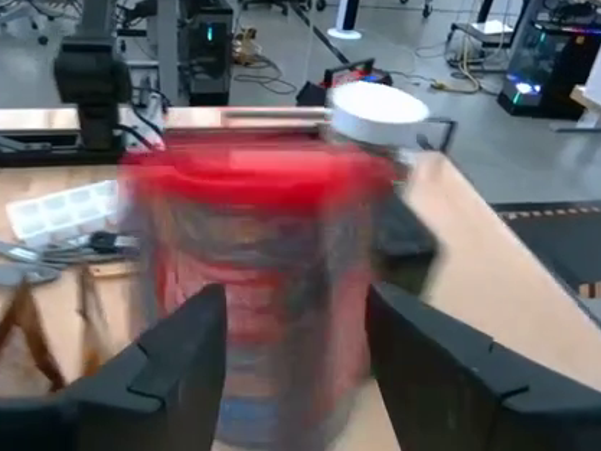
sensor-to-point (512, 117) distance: 9.4 feet
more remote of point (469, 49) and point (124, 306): Point (469, 49)
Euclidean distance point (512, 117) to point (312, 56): 4.5 feet
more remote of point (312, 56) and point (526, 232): Point (312, 56)
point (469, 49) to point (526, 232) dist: 7.2 feet
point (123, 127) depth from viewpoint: 2.0 feet
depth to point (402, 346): 0.3 feet
